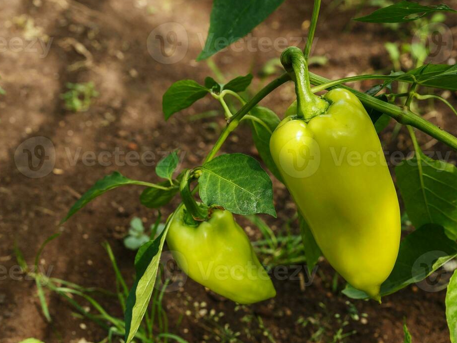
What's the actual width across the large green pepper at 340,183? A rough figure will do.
52 millimeters
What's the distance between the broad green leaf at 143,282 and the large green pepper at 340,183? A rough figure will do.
121 millimeters
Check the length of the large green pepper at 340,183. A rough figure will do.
141 millimeters
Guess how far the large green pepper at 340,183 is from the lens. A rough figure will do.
485 millimeters
